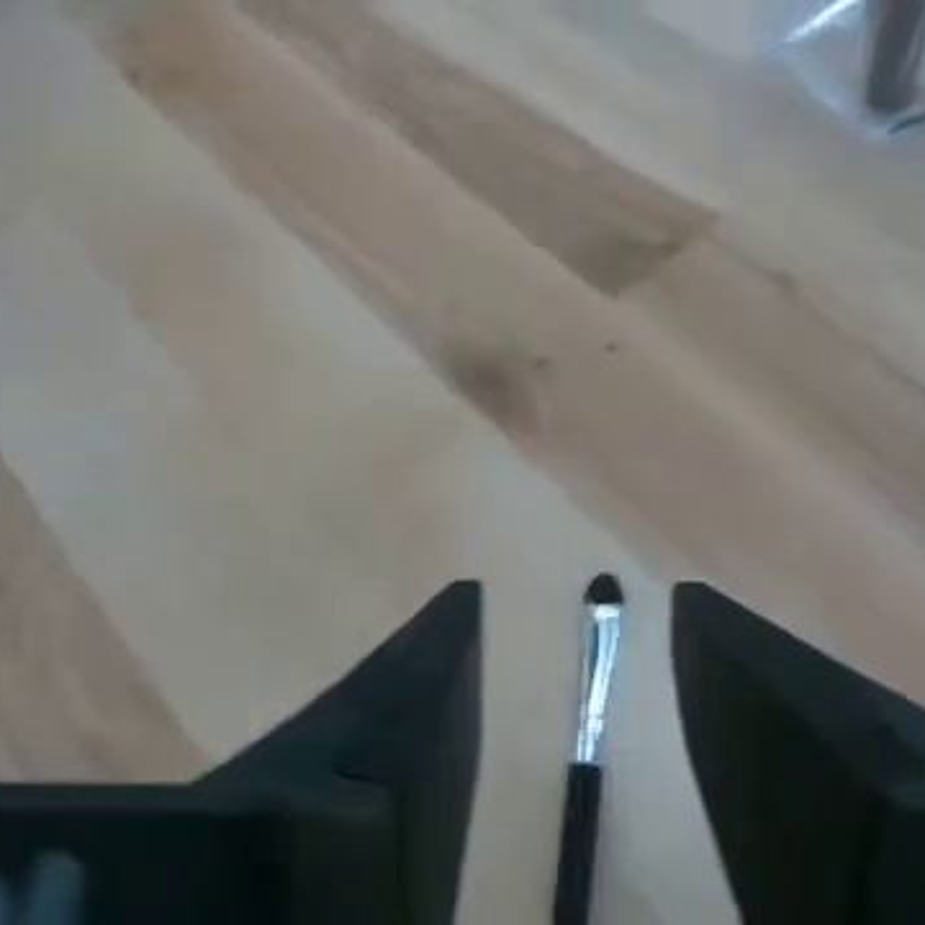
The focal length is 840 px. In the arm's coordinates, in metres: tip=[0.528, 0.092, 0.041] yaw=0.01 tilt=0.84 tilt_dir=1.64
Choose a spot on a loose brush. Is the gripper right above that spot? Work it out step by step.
Loose brush: pixel (589, 700)
Spot straight below the gripper: (571, 697)
Offset right in the image ≈ 0.003 m
Offset up in the image ≈ 0.000 m
Image right, in the arm's axes = (cos(yaw), sin(yaw)) = (cos(0.01), sin(0.01)) = (1.000, 0.010)
Image up, in the arm's axes = (-sin(yaw), cos(yaw)) = (-0.010, 1.000)
Move = offset right × image right + offset up × image up = 0.003 × (1.000, 0.010) + 0.000 × (-0.010, 1.000) = (0.003, 0.000) m
New position = tip + move = (0.528, 0.092) + (0.003, 0.000) = (0.531, 0.092) m
Length of the move = √(0.003² + 0.000²) = 0.003 m
Lined up (within 0.02 m)? 0.003 < 0.02, so yes
